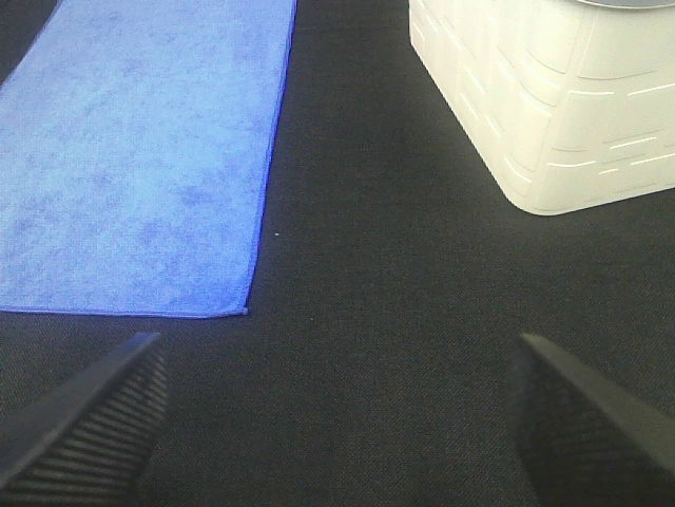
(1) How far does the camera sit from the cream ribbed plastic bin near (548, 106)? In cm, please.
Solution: 32.8 cm.
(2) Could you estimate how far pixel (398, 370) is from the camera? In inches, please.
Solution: 14.0 in.
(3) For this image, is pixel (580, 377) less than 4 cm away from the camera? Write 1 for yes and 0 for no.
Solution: 0
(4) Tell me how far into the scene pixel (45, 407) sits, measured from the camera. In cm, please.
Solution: 8.6 cm.
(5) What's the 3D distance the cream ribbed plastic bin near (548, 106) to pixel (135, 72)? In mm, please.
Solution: 442 mm.
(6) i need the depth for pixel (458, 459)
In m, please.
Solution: 0.316 m.
